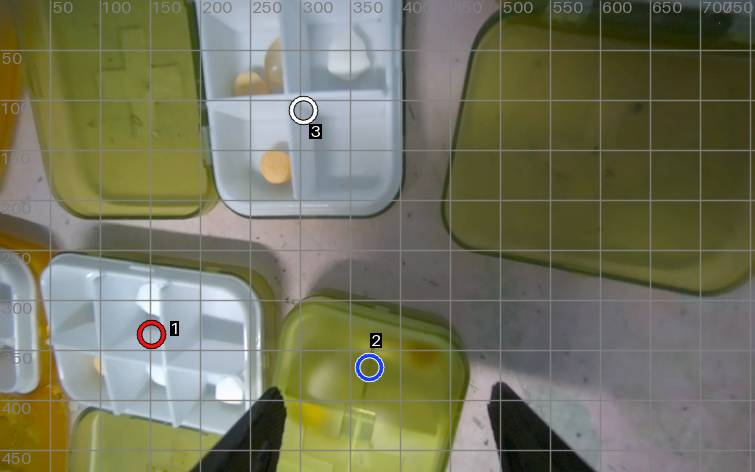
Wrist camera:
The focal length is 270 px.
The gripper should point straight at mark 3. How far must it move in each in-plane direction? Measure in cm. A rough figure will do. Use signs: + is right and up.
-3, 9
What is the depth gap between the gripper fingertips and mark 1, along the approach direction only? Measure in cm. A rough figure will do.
3
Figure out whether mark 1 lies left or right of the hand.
left
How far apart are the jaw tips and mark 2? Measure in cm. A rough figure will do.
1
